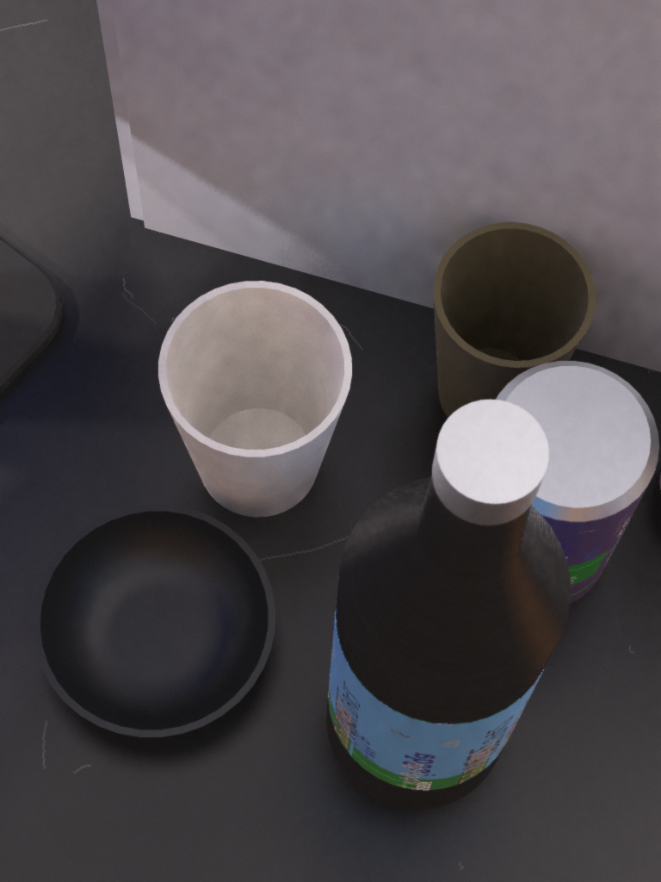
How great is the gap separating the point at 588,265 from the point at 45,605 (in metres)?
0.269

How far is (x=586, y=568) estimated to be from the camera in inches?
28.52

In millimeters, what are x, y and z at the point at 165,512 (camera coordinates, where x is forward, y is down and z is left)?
(761, 31, 70)

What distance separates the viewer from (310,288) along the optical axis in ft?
2.728

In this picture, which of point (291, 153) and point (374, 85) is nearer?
point (374, 85)

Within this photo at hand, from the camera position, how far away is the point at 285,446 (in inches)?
27.30

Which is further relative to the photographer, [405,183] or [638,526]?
[638,526]

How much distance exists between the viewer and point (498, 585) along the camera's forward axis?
534 mm

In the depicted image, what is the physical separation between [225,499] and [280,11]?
21.8 centimetres

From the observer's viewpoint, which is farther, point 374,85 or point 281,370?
point 281,370

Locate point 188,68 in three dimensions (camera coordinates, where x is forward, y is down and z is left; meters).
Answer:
(0.706, -0.147, 0.056)

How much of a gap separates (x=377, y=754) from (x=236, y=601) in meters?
0.118

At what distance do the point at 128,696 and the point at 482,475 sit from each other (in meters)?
0.318

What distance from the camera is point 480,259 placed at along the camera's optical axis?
2.463 ft

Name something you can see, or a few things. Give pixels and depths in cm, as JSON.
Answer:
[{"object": "bowl", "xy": [154, 620], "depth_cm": 76.5}, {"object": "bottle", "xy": [447, 614], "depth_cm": 54.1}]

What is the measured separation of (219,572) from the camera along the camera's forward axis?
2.518 feet

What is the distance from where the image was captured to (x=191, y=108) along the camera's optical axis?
0.732 metres

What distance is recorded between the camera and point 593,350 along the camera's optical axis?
0.820 m
